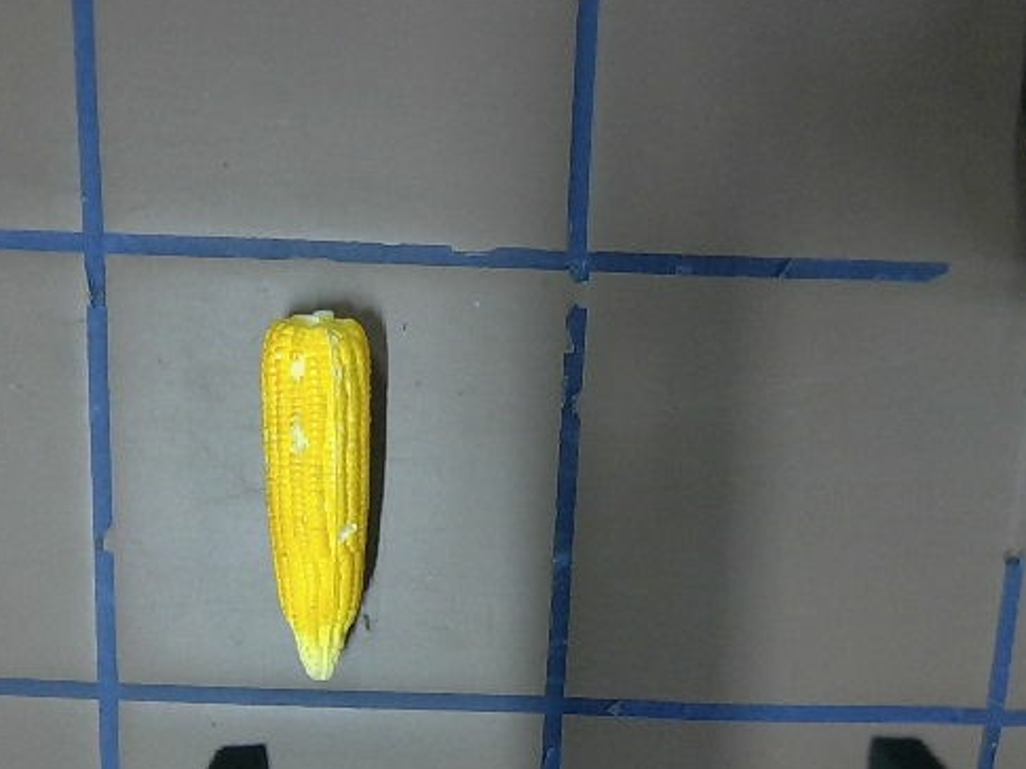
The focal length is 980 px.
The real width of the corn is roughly 1.9 inches.
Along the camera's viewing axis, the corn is 17.5 inches out.
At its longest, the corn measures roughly 7.2 inches.
